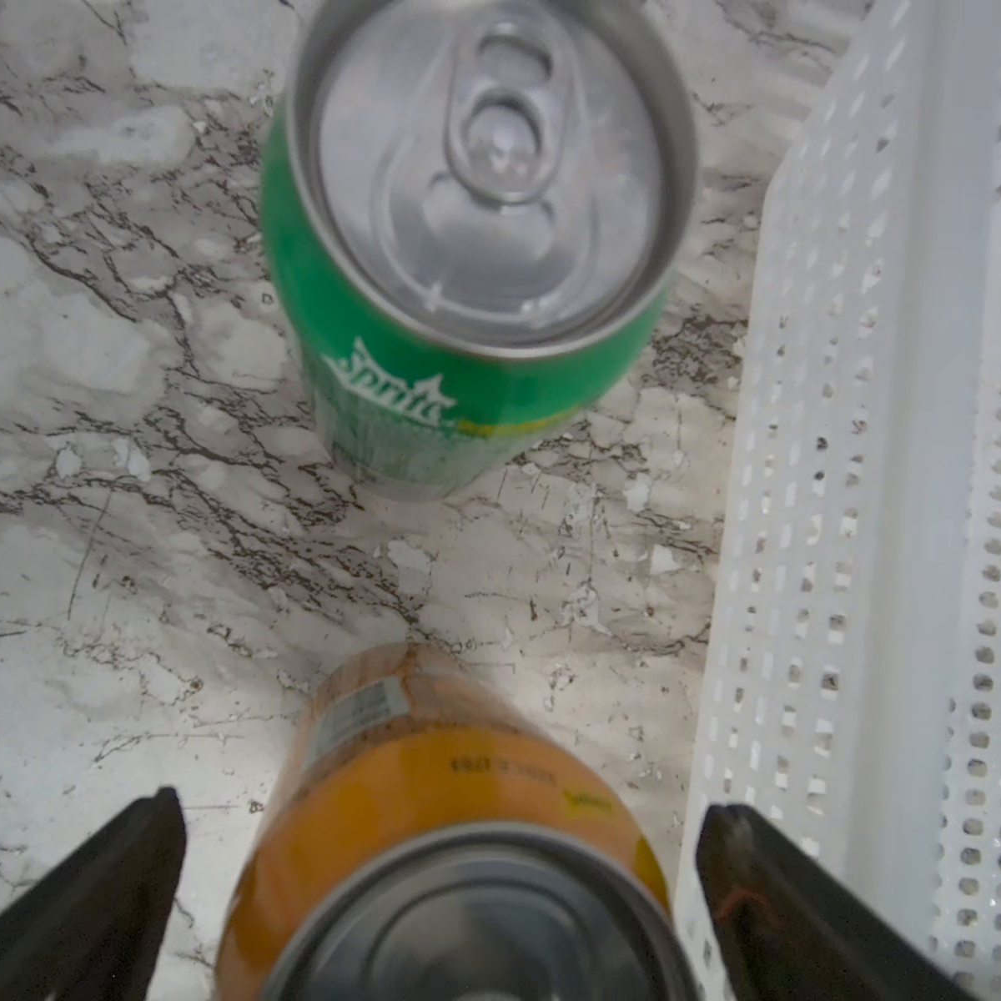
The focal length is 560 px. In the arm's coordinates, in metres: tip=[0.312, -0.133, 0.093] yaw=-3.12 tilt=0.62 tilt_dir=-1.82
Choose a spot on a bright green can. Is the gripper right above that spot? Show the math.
Bright green can: pixel (462, 261)
Where the gripper would land: (393, 719)
Offset right in the picture ~ -0.002 m
Offset up in the picture ~ 0.076 m
Picture right, in the arm's axes = (cos(yaw), sin(yaw)) = (cos(-3.12), sin(-3.12)) = (-1.000, -0.022)
Picture up, in the arm's axes = (-sin(yaw), cos(yaw)) = (0.022, -1.000)
Move = offset right * picture right + offset up * picture up = -0.002 * (-1.000, -0.022) + 0.076 * (0.022, -1.000) = (0.004, -0.076) m
Goal = tip + move = (0.312, -0.133) + (0.004, -0.076) = (0.316, -0.209) m
Distance to move = sqrt(0.004**2 + (-0.076)**2) = 0.076 m
Lined up (within 0.02 m)? 0.076 >= 0.02, so no
